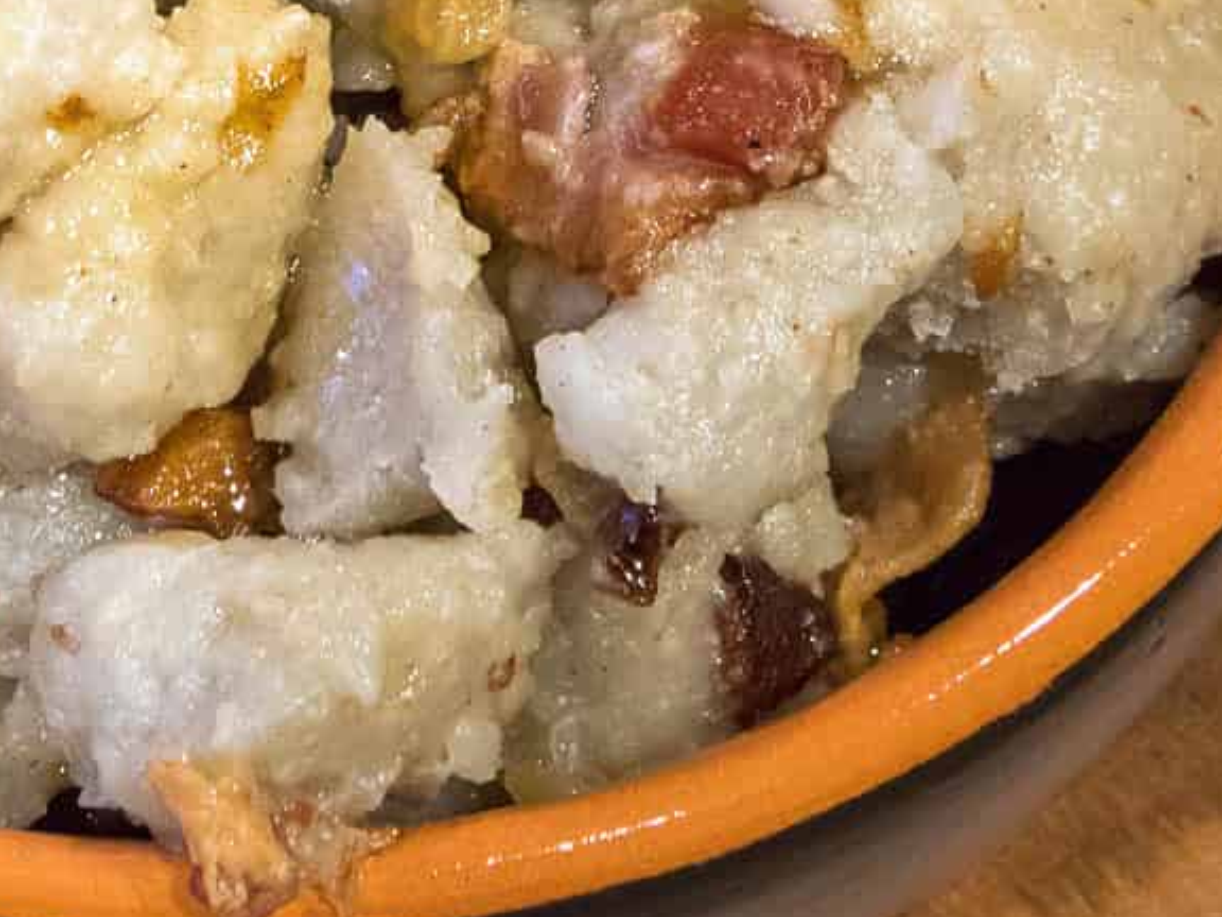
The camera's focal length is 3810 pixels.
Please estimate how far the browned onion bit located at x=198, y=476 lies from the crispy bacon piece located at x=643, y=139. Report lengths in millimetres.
33 mm
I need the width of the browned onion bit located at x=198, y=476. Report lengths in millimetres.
10 mm
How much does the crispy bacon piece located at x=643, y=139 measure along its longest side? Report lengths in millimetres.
23 mm
